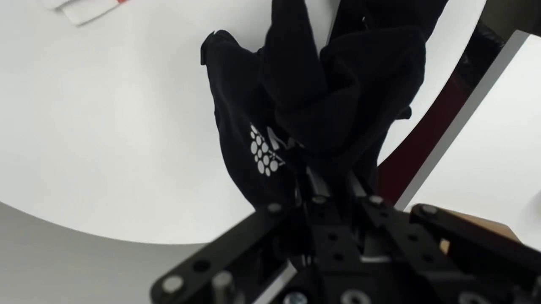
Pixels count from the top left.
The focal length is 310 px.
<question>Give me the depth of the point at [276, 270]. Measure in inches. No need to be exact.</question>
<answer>The z-distance from the camera to the point at [276, 270] is 5 in.</answer>
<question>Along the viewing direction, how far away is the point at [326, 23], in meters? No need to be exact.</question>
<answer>From the lens, the point at [326, 23] is about 0.35 m away.</answer>
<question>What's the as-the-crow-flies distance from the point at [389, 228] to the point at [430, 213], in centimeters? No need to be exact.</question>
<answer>The actual distance between the point at [389, 228] and the point at [430, 213] is close to 3 cm.</answer>
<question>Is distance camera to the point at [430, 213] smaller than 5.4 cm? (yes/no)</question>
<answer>no</answer>
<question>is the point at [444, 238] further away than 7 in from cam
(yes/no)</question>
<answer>no</answer>
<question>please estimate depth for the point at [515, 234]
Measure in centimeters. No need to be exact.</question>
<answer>The distance between the lens and the point at [515, 234] is 55 cm.</answer>
